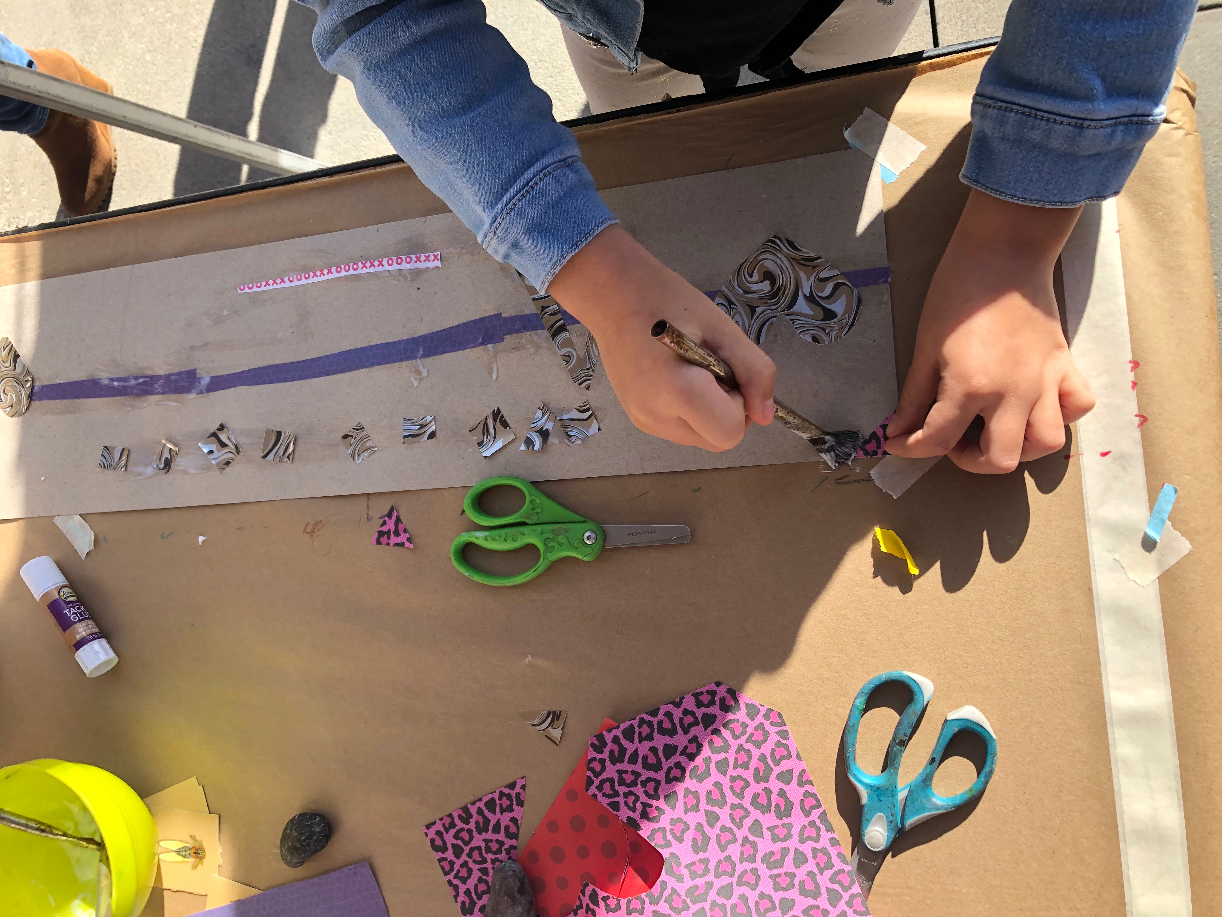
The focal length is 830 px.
Looking through the camera, the green-handled scissors at (548, 533) are about 47.1 cm away.
The picture puts the brown suede shoe at a depth of 80.7 cm.
Measured from the camera, the glue stick is 52.1 cm away.
The camera's distance to the yellow paper scrap at (191, 844) is greater than its distance to the paintbrush at (783, 412) by 8.6 cm.
The camera is separated from the spot at (985, 552) by 43.2 cm.
The camera sees the spot at (1005, 105) at a depth of 36.9 cm.
